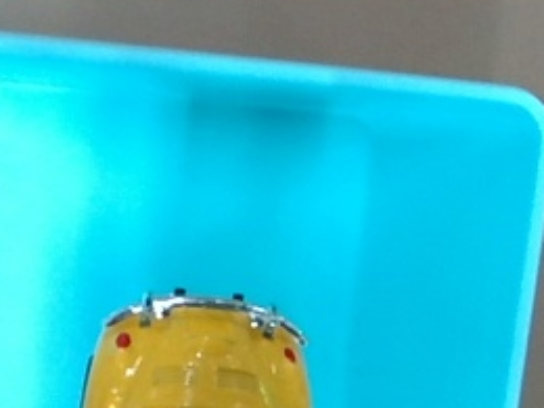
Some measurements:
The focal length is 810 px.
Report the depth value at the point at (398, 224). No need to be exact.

0.29 m

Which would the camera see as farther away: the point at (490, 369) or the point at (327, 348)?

The point at (327, 348)

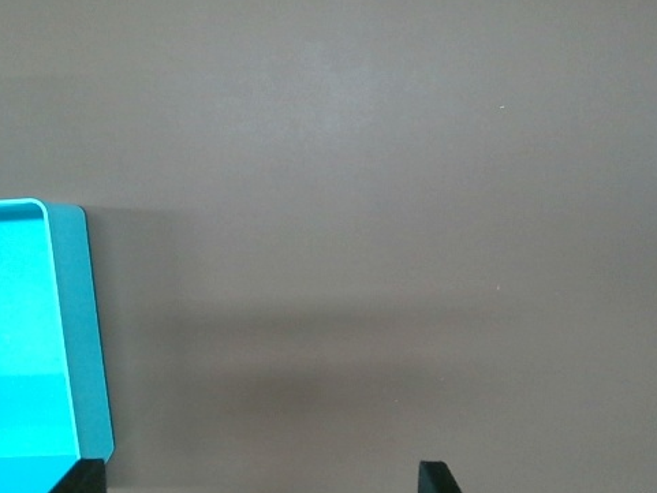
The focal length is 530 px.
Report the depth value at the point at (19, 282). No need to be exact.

0.59 m

